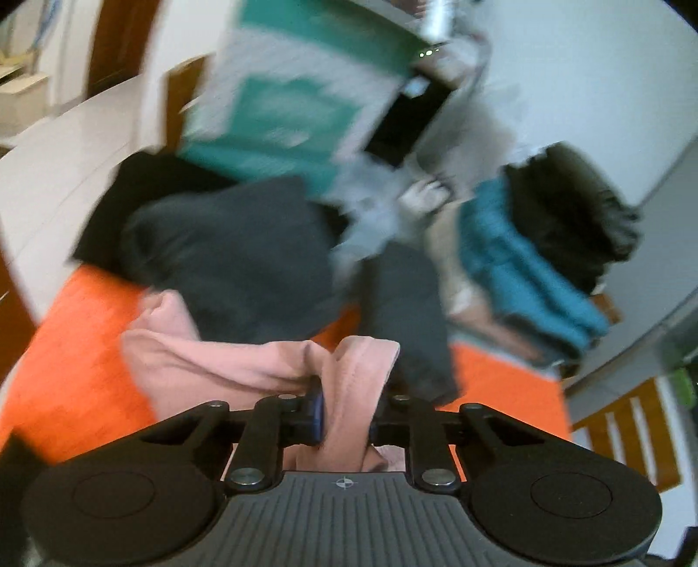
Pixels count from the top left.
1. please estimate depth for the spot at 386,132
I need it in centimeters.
74.2 cm or so.
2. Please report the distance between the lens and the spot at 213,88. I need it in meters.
Somewhere near 0.217 m.
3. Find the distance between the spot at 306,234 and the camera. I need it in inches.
It's 11.5 in away.
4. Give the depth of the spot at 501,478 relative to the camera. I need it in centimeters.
I'd say 5.6 cm.
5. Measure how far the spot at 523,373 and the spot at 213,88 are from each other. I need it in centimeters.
It's about 57.1 cm.
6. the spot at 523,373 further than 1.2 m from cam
no
